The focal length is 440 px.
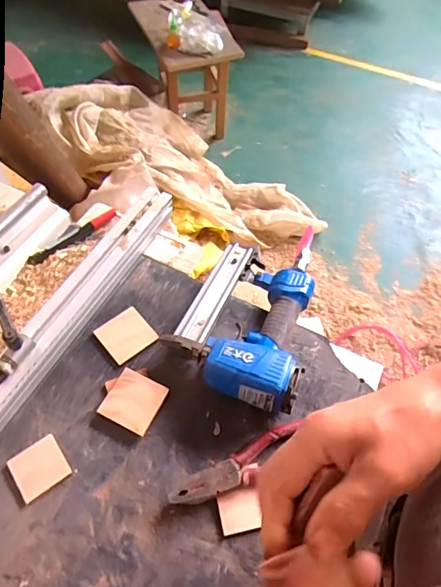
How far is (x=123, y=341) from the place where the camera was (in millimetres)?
555

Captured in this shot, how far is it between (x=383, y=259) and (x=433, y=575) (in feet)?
5.149

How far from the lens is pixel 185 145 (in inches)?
66.72

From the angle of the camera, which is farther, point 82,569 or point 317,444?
point 82,569

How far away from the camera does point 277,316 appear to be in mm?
550

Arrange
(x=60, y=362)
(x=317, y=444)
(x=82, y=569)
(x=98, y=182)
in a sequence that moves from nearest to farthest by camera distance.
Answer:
(x=317, y=444) → (x=82, y=569) → (x=60, y=362) → (x=98, y=182)

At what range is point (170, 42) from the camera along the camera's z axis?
160.1cm

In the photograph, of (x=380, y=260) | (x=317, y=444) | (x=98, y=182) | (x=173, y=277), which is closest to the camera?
(x=317, y=444)

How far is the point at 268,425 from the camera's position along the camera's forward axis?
503 millimetres

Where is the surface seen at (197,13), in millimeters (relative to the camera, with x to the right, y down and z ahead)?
(-92, -1123, 1743)

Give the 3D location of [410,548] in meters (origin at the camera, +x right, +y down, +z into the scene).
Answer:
(0.127, 0.170, 0.291)

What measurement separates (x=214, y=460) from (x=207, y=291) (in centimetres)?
22.7

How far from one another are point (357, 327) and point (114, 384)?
117.7 cm

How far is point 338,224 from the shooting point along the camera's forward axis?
180.5cm

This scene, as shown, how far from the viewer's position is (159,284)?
2.001ft

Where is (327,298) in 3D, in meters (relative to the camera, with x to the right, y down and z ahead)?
(0.394, 0.016, 1.601)

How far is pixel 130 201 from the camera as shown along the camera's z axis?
1253 mm

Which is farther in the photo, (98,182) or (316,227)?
(316,227)

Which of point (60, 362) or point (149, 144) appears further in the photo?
point (149, 144)

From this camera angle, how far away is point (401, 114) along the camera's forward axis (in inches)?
86.14

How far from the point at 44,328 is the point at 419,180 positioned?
193.8cm

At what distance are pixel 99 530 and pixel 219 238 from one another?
123.6 centimetres

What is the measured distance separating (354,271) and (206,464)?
1.345 m
